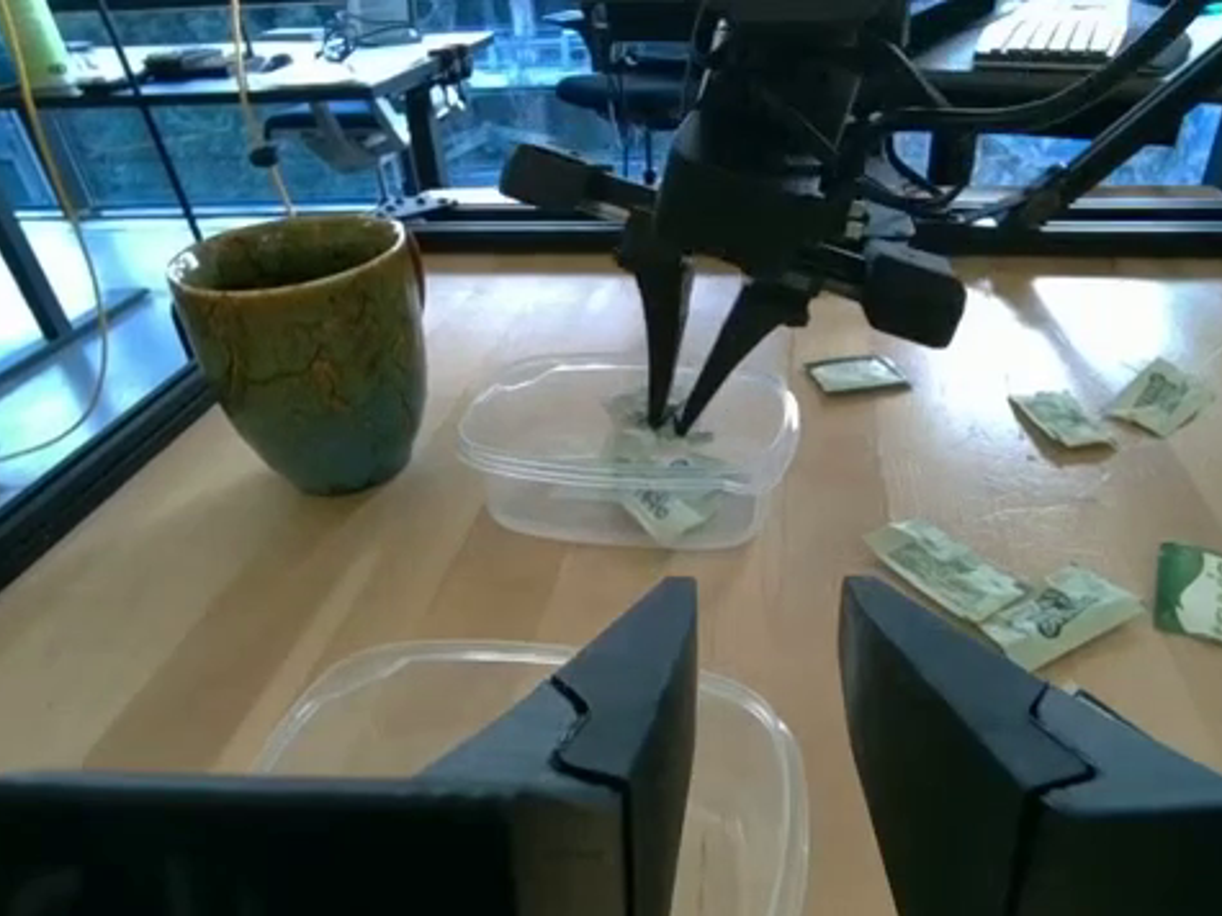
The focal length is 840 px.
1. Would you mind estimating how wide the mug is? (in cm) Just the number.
9
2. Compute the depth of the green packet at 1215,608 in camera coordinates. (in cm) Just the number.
32
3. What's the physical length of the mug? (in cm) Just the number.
13
